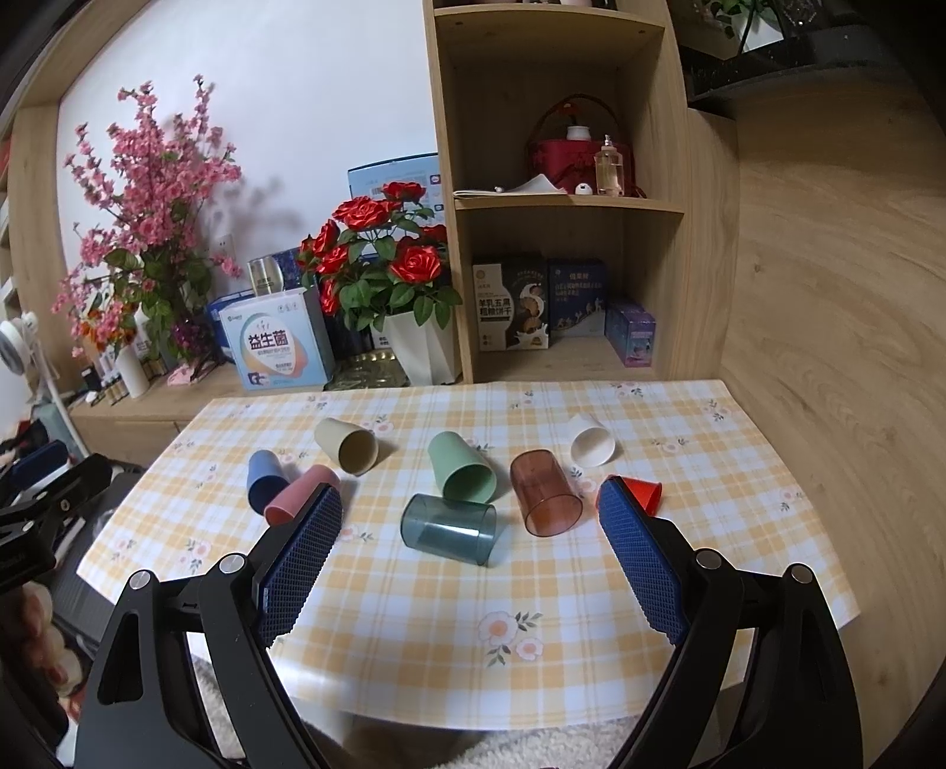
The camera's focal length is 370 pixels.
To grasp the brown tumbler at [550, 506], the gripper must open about 5.9 cm.
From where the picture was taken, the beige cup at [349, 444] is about 52.7 cm away.
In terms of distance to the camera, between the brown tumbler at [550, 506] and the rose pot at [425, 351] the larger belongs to the rose pot.
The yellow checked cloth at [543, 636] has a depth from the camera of 29.3 cm.
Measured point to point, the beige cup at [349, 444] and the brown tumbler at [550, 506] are 31.0 cm apart.
